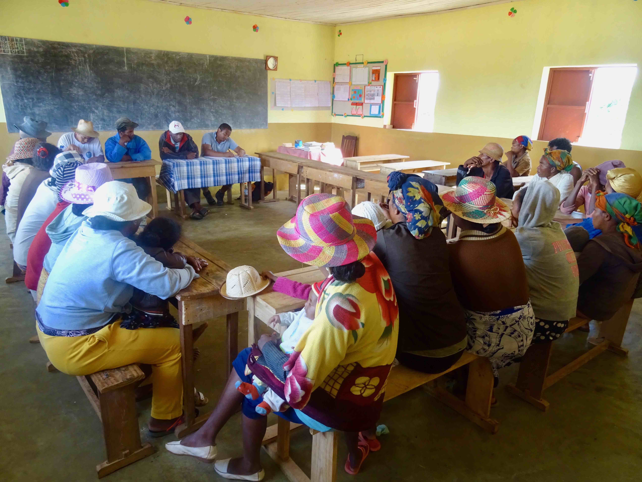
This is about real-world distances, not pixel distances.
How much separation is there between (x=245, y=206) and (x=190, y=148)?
1.10 metres

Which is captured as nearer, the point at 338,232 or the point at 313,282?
the point at 338,232

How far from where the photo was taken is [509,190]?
409 centimetres

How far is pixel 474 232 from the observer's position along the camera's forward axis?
1.77 meters

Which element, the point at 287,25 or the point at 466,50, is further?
the point at 287,25

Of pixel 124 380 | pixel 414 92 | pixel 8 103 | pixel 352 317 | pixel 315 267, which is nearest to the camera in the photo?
pixel 352 317

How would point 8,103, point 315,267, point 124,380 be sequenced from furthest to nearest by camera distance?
point 8,103 → point 315,267 → point 124,380

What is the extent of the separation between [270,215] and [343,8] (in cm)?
342

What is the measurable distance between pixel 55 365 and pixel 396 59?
7102 mm

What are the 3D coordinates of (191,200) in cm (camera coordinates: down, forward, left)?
(-54, 568, 170)

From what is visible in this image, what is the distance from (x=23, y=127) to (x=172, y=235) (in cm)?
367

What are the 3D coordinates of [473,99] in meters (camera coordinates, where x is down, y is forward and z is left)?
(-2.10, 6.42, -2.27)

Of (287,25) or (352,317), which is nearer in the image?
(352,317)

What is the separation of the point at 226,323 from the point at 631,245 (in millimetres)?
2171

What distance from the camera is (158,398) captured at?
6.31 feet

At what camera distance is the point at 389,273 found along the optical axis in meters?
1.63

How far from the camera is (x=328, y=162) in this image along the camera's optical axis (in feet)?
23.8

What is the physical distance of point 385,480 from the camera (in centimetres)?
176

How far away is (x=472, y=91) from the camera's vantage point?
641 cm

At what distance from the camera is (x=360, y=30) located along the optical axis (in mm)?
7871

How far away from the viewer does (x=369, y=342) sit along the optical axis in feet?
4.16

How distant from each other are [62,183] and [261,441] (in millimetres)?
1981

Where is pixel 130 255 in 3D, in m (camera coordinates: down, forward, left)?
(0.05, 1.66, 0.73)
